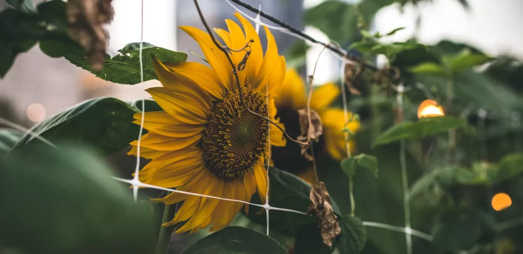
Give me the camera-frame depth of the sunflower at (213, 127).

0.433m

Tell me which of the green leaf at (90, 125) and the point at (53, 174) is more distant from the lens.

the green leaf at (90, 125)

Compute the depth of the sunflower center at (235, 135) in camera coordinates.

0.451m

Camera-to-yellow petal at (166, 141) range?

0.405m

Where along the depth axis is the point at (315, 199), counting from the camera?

0.474m

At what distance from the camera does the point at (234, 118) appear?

0.447m

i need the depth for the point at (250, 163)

0.461m

